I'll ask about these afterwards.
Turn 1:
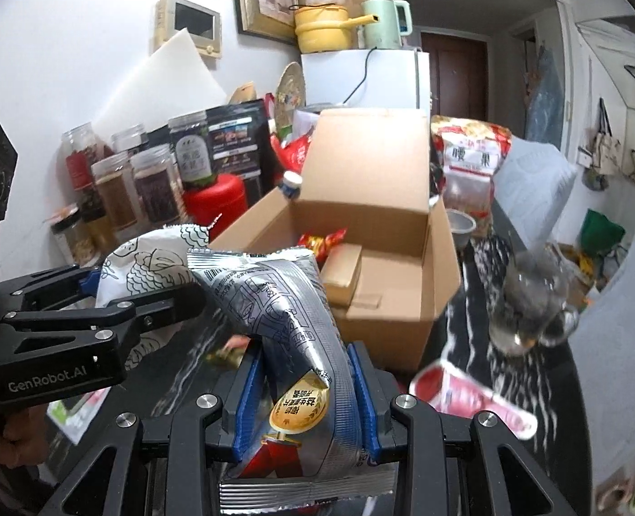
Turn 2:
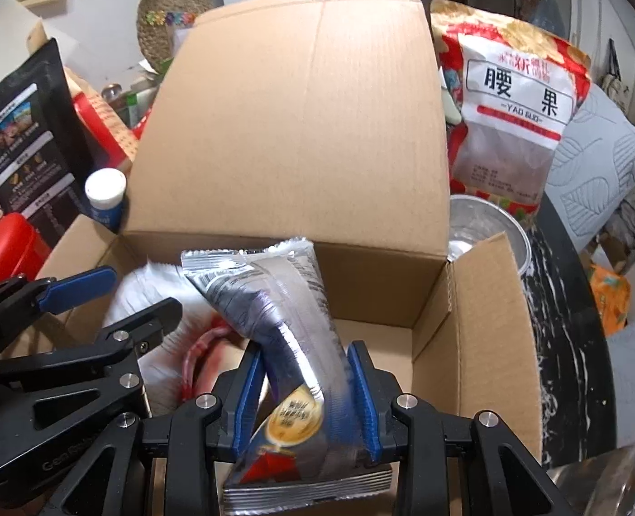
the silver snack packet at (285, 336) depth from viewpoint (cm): 9.0
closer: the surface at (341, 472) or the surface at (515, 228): surface at (341, 472)
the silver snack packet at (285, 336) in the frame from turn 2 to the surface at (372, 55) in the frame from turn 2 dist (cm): 18.9
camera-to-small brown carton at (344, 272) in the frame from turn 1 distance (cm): 37.8
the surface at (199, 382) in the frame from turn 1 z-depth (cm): 28.5
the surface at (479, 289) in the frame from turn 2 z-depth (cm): 11.0
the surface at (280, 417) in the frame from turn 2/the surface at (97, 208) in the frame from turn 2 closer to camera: surface at (280, 417) in the frame from turn 2
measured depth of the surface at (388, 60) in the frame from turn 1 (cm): 85.0
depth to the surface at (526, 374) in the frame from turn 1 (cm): 25.1
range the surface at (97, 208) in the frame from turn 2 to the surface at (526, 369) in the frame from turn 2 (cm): 26.0
